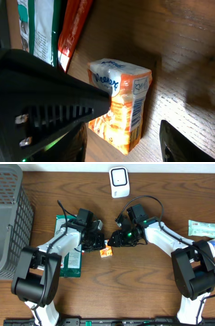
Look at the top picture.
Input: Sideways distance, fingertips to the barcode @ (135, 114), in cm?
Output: Should be 1.1 centimetres to the right.
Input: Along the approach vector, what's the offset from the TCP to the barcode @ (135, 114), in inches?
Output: 0.8 inches or so.
